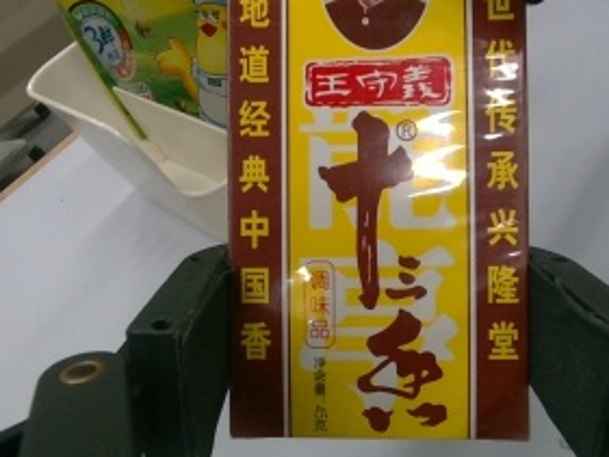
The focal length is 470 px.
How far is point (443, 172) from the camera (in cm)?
8.2
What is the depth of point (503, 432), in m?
0.082
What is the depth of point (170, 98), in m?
0.264
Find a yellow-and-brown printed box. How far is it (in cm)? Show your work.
Pixel: (380, 180)
Edge pixels: (230, 215), (525, 215)
Span in the image = 525 - 230 = 295 px
Real span: about 5.2 cm
Distance = focal length * real span / span in the image = 470 * 5.2 / 295 = 8.3 cm
